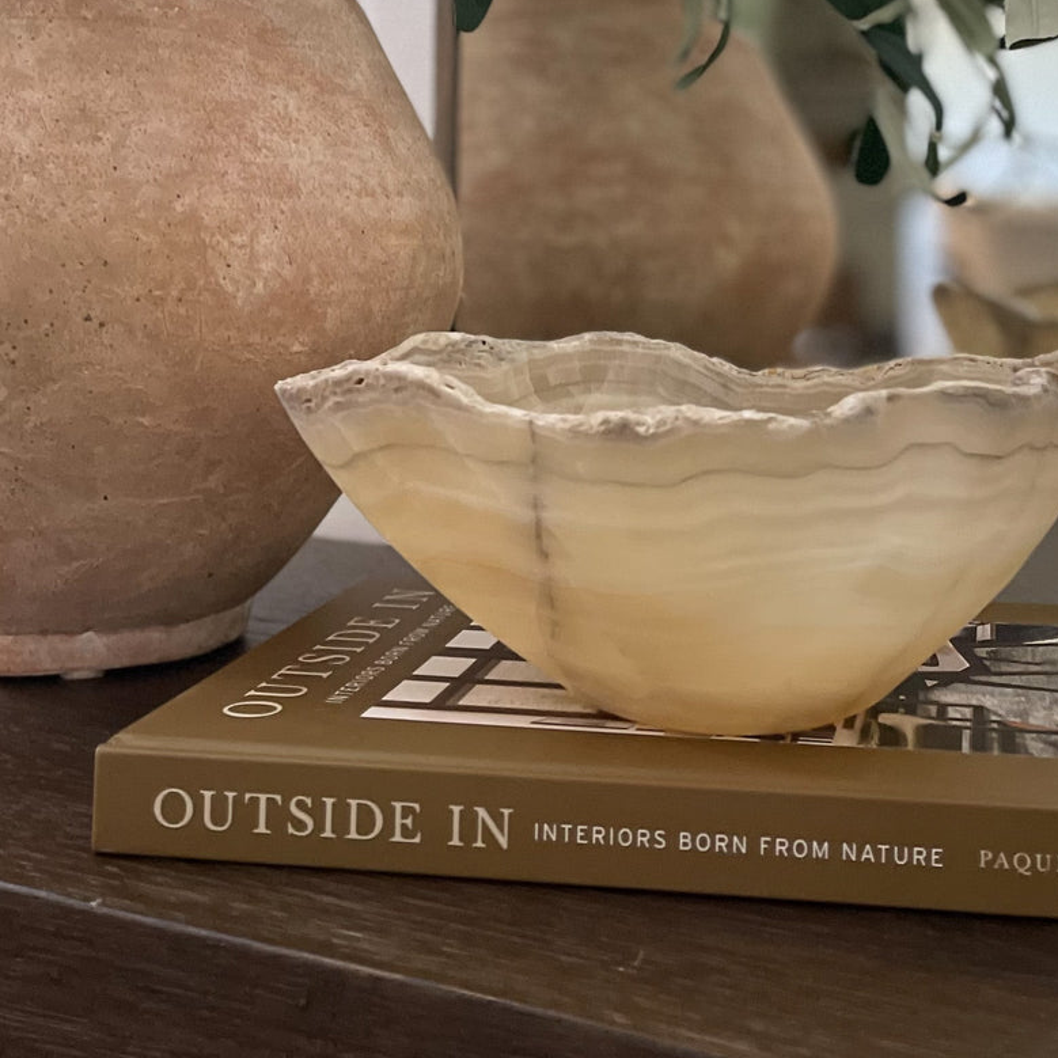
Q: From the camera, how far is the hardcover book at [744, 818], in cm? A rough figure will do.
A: 62 cm
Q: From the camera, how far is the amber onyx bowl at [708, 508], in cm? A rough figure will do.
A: 62 cm
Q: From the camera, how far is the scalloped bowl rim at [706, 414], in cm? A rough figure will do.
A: 61 cm
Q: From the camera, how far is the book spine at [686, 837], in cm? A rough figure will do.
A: 63 cm
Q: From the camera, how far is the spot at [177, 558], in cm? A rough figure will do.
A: 78 cm
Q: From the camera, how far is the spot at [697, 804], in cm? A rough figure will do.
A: 62 cm
